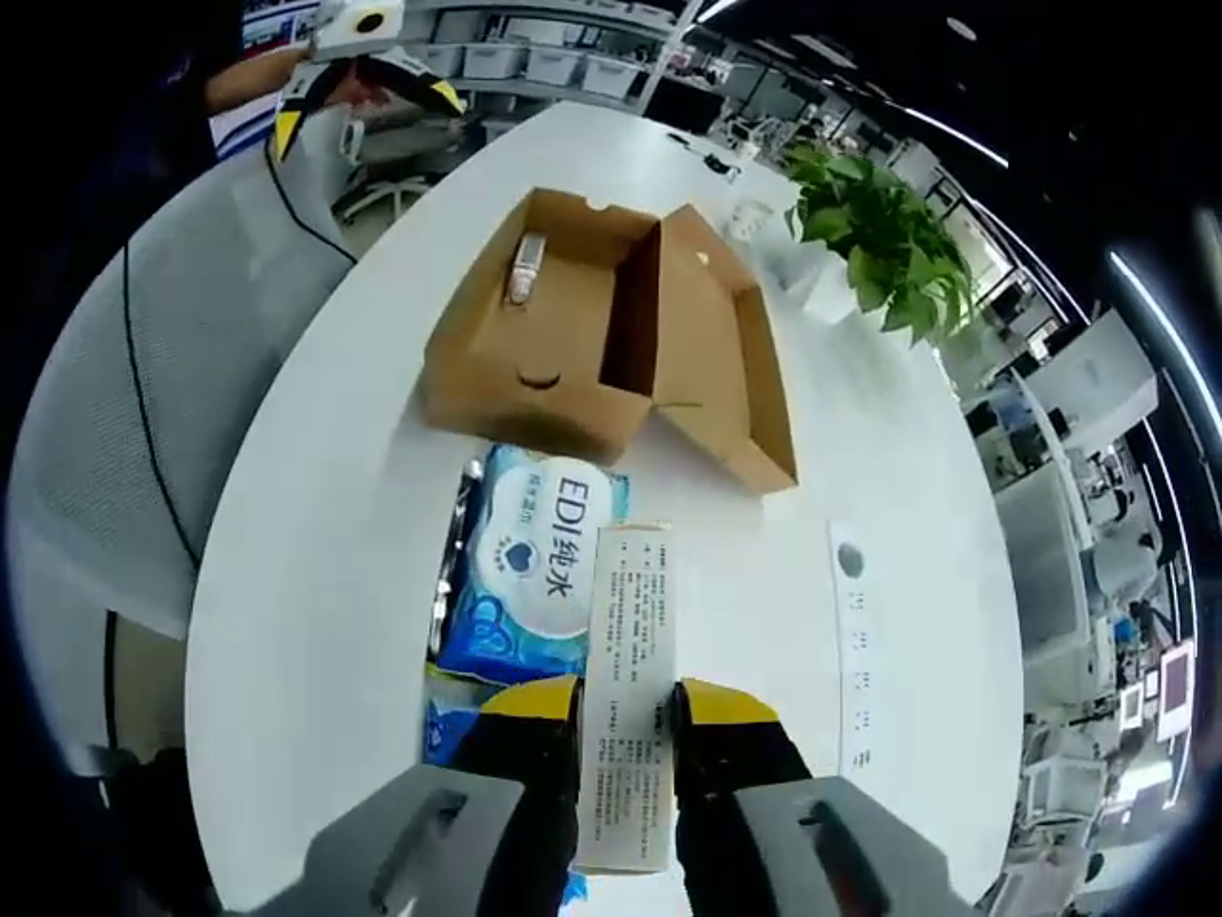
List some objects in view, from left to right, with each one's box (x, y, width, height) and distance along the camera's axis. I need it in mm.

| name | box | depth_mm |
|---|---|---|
| open brown cardboard box | [422, 189, 376, 304] | 379 |
| blue wet wipes pack | [437, 445, 191, 239] | 193 |
| small white bottle | [508, 233, 38, 73] | 372 |
| white paper cup | [727, 199, 48, 44] | 586 |
| green potted plant | [789, 147, 183, 195] | 406 |
| white power strip | [829, 522, 53, 256] | 336 |

